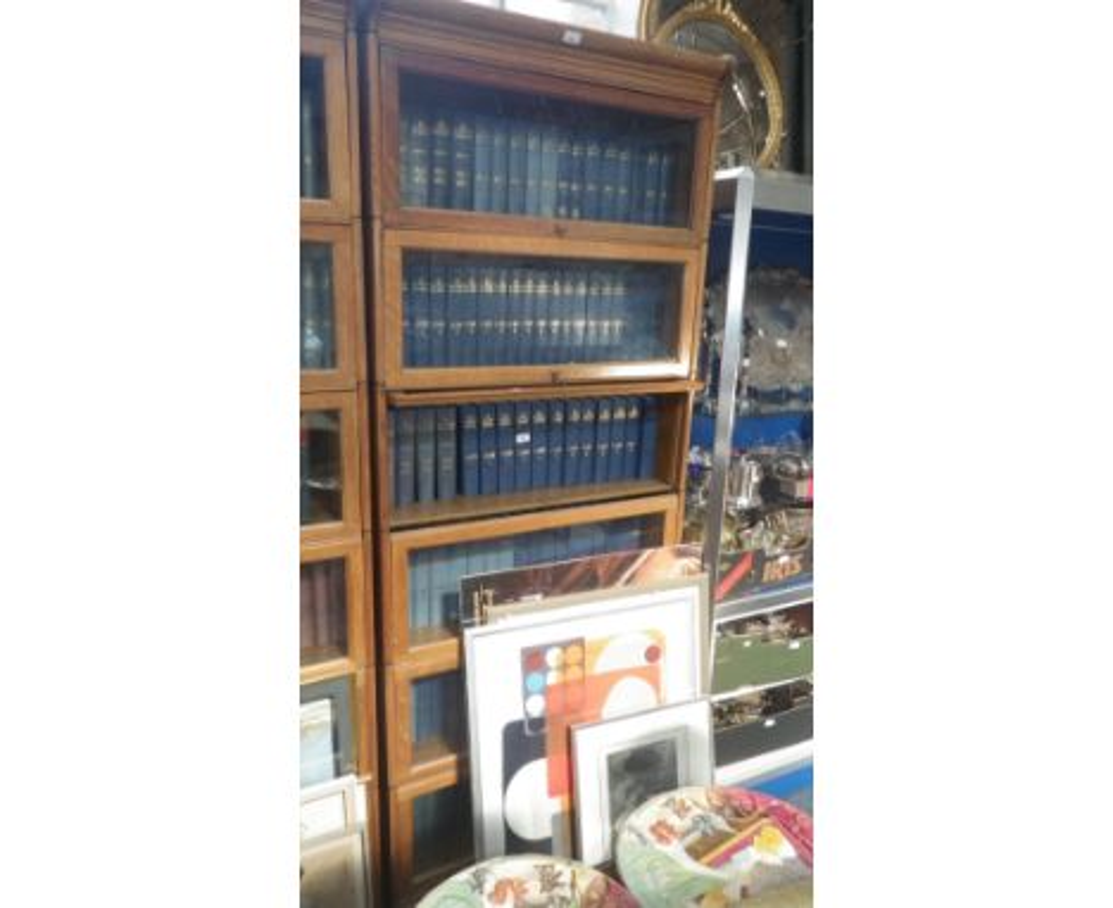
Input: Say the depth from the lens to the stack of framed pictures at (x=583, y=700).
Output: 264.5 centimeters.
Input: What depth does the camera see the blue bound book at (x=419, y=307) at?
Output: 242.6 centimeters.
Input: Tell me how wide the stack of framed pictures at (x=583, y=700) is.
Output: 68.6 centimeters.
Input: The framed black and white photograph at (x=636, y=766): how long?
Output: 45.9 centimeters.
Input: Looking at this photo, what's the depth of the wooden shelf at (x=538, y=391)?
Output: 254.0 centimeters.
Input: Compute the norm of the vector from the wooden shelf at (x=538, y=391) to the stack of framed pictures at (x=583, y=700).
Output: 81.2 centimeters.
